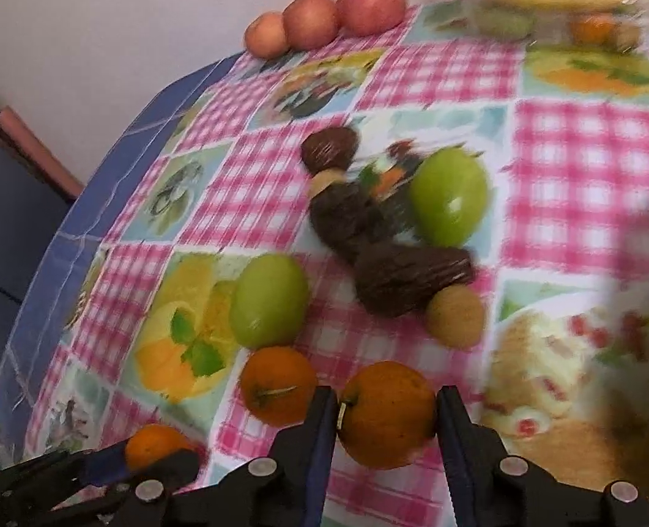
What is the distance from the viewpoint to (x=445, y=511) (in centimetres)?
11.6

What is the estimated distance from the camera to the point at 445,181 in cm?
16.2

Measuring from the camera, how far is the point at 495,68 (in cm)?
23.6

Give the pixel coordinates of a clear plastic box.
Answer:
(562,21)

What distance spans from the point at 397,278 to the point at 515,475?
0.099 metres

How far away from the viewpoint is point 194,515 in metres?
0.058

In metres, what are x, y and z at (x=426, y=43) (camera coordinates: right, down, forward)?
(0.089, -0.217, 0.311)

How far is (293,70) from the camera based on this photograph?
390mm

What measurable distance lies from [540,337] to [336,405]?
0.308 ft

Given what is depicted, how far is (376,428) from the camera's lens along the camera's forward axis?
99 mm

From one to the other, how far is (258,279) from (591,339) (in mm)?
152

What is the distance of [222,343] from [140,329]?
0.321ft

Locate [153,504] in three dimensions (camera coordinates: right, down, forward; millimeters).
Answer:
(-35, 44, 56)

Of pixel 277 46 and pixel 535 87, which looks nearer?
pixel 535 87

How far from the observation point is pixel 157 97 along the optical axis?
2.205ft

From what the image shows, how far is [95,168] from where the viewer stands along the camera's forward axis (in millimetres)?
1169

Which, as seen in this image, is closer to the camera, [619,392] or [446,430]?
[446,430]

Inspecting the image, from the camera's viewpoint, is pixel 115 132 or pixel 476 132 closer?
pixel 476 132
